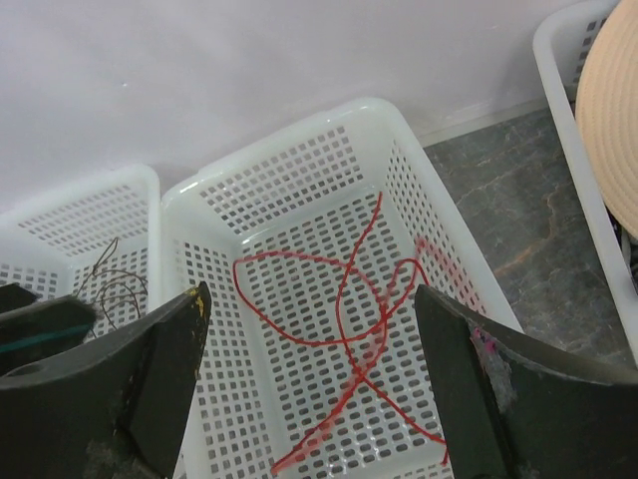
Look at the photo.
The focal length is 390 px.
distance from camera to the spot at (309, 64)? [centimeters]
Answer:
Roughly 34.9 centimeters from the viewpoint.
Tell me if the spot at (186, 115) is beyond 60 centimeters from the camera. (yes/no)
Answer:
no
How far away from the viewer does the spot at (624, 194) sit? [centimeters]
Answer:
Roughly 28.8 centimeters from the viewpoint.
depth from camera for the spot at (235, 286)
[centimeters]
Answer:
44.1 centimeters.
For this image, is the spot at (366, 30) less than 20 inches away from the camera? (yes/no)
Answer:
yes
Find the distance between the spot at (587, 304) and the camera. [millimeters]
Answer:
Maybe 347 millimeters.
